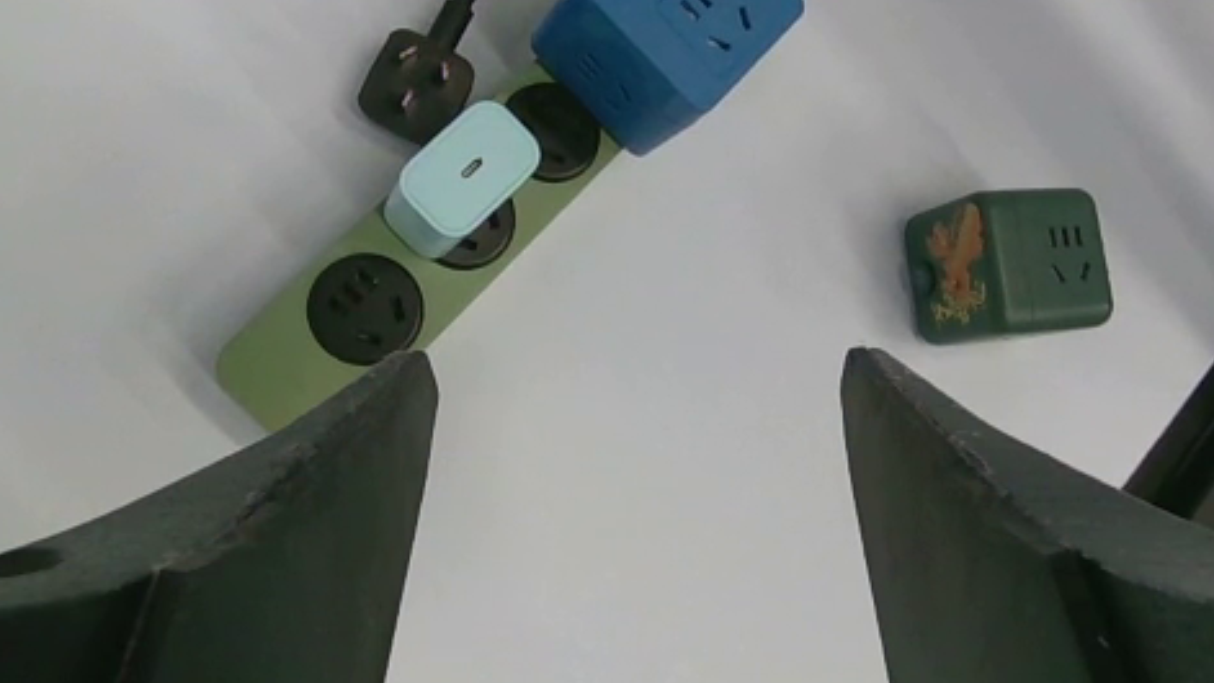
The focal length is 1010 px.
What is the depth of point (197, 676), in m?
0.073
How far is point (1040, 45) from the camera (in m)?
0.484
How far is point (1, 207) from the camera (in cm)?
32.4
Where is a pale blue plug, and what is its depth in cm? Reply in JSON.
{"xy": [478, 161], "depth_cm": 30.6}
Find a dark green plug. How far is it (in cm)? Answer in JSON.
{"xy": [1001, 261], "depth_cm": 38.4}
